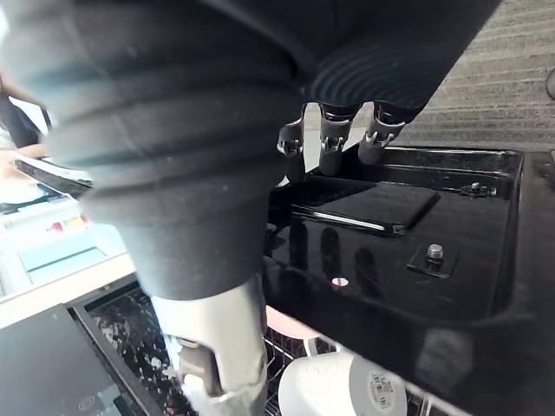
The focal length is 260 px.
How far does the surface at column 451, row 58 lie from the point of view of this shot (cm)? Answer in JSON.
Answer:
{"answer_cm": 9.0}
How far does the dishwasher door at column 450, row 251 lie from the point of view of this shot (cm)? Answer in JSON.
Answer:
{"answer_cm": 10.4}
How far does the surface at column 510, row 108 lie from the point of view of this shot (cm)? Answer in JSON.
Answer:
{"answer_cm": 49.1}
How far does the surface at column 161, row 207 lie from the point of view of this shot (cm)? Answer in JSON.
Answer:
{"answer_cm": 5.1}
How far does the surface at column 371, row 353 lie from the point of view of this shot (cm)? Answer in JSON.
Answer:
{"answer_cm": 6.7}
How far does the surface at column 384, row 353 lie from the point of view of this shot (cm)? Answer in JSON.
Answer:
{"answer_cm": 6.7}
